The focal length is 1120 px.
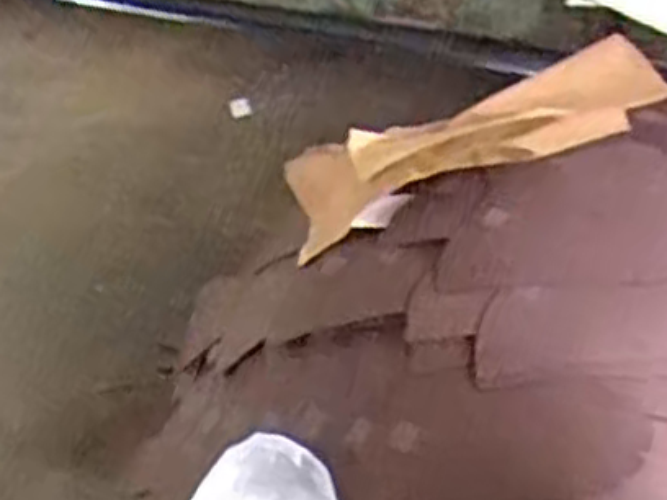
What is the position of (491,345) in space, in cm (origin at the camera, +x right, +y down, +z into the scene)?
(12.4, 7.6, 88.9)

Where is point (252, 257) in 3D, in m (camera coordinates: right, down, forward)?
(-0.103, 0.009, 1.412)

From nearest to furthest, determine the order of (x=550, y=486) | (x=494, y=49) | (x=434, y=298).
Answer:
1. (x=550, y=486)
2. (x=434, y=298)
3. (x=494, y=49)

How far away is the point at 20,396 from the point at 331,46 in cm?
72.2

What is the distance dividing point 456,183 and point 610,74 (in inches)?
6.46

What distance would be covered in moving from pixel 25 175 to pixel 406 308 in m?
0.797

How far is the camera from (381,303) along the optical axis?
0.962 m

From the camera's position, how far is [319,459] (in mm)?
832

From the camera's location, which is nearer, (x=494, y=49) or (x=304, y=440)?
(x=304, y=440)

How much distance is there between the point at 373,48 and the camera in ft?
5.116

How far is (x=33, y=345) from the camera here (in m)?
1.144

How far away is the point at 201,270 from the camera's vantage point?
4.749 feet

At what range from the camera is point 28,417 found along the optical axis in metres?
1.092

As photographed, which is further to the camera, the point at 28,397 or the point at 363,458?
the point at 28,397

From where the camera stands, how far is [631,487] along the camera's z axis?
832 mm

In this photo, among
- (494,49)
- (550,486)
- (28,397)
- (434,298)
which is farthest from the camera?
(494,49)

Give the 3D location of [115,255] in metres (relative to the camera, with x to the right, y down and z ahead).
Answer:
(-0.292, 0.007, 1.484)

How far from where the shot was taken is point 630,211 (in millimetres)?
978

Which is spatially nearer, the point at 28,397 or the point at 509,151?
the point at 509,151

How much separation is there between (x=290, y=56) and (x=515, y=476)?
958 millimetres

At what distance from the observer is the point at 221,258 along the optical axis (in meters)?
1.429

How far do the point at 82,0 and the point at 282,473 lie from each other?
4.113 feet

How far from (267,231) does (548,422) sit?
614mm
